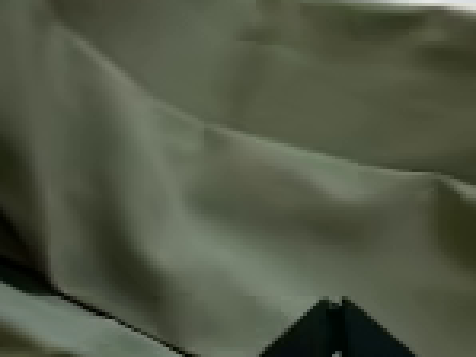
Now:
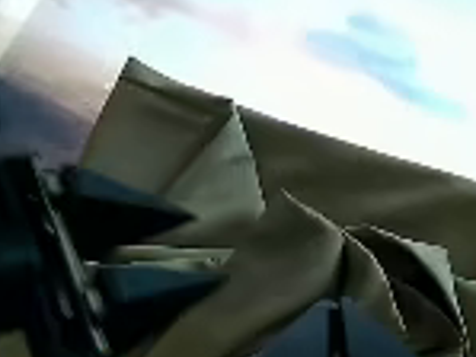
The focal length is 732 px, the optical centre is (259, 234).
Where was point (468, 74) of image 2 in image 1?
out of view
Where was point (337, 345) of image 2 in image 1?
on the gripper
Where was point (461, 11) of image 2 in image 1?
out of view
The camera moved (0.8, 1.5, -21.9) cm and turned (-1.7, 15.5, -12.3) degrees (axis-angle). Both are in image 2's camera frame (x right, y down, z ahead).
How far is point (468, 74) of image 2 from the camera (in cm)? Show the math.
In image 1: out of view, so can't triangulate
Depth: about 51.7 cm
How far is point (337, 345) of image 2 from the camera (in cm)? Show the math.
In image 1: it moves with the camera, so can't triangulate
Depth: about 14.1 cm
